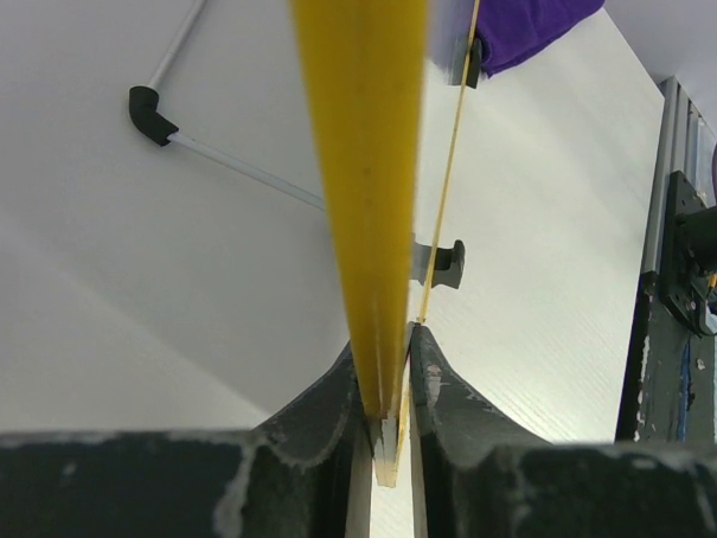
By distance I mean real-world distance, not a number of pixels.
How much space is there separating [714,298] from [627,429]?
23.1 centimetres

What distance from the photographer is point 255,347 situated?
0.721 feet

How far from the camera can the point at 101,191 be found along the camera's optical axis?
204mm

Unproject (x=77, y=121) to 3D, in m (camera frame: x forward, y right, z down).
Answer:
(0.207, -0.109, -0.057)

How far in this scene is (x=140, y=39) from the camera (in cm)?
23.3

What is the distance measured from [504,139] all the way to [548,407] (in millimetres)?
195

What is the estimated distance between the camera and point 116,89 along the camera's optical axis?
0.220 m

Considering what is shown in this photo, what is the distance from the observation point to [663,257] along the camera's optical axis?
459 mm

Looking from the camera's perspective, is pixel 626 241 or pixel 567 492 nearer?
pixel 567 492

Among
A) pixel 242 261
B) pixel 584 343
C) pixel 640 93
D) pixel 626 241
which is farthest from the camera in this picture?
pixel 640 93

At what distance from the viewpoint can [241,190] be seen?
0.239 m

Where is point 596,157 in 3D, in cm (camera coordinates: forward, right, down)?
(45.5, 22.0, -10.3)

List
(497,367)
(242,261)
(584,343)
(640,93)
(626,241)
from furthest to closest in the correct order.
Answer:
(640,93), (626,241), (584,343), (497,367), (242,261)

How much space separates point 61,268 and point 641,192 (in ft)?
1.634

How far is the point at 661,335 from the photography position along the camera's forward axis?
1.387 feet

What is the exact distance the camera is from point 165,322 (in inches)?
7.97

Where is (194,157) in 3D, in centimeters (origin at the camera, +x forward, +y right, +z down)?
(23.1, -7.1, -4.9)

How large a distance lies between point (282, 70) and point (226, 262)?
4.52 inches

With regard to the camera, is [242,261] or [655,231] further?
[655,231]

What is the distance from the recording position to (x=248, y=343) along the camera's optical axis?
219mm

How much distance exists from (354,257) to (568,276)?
13.68 inches

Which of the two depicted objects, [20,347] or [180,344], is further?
[180,344]
